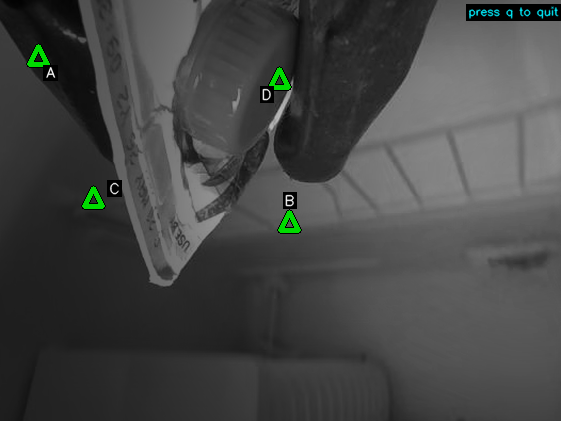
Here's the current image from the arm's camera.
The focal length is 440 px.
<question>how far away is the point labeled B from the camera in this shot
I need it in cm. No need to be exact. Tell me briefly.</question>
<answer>About 34 centimeters.</answer>
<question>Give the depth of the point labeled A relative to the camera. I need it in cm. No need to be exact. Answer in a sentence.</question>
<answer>It's 6 centimeters away.</answer>
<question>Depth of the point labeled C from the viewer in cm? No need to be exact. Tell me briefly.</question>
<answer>Estimated at 36 centimeters.</answer>
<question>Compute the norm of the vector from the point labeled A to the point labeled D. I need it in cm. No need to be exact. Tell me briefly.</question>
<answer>Straight line: 4 centimeters.</answer>
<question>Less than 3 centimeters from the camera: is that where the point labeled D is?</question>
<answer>No</answer>
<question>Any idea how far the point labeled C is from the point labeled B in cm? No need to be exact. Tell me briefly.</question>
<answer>About 17 centimeters apart.</answer>
